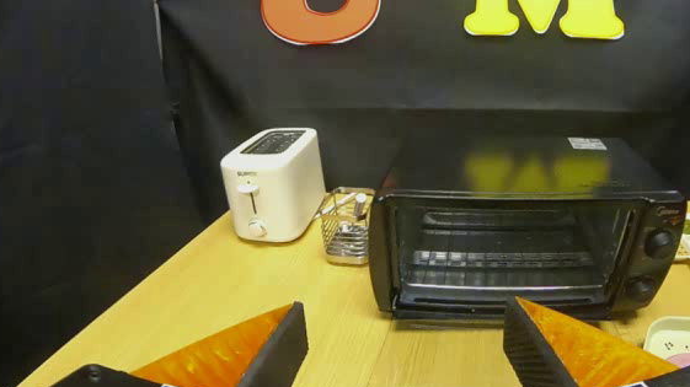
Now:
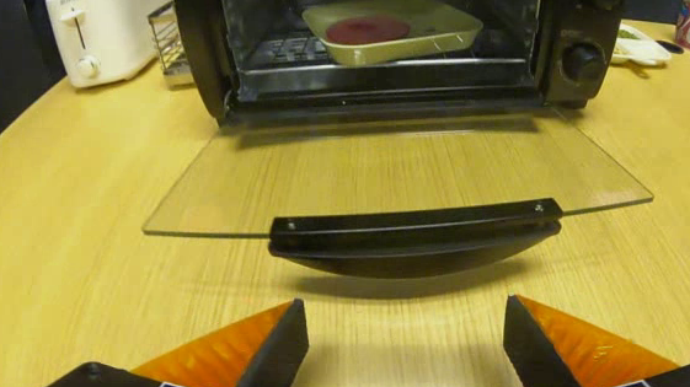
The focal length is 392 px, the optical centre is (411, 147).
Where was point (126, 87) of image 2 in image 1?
[287, 248]
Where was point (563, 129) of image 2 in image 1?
[621, 328]
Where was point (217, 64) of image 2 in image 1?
[391, 280]
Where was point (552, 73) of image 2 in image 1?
[618, 295]
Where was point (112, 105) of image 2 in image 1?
[277, 264]
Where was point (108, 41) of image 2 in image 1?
[277, 210]
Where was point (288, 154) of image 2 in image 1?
[432, 340]
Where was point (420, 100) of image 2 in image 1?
hidden
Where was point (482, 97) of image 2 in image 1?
[568, 312]
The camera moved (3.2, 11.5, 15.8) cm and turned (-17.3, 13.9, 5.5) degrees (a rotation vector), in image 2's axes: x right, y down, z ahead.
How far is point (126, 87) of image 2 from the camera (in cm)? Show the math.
Match in image 1: (287, 248)
Lens distortion: too large to triangulate
Depth by eye: about 38.8 cm
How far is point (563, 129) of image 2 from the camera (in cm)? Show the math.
Match in image 1: (621, 328)
Lens distortion: too large to triangulate
Depth by eye: about 31.0 cm
